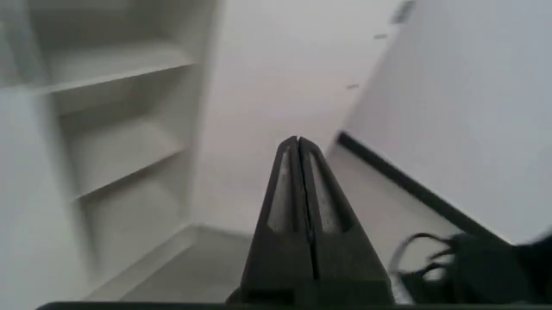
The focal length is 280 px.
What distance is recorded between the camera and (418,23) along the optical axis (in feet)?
2.775

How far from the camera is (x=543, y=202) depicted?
0.837 m

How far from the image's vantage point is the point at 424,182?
3.430 feet

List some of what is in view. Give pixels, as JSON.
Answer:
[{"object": "open shelves", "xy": [121, 151]}, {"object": "floor", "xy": [198, 267]}]

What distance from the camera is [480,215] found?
96.0cm
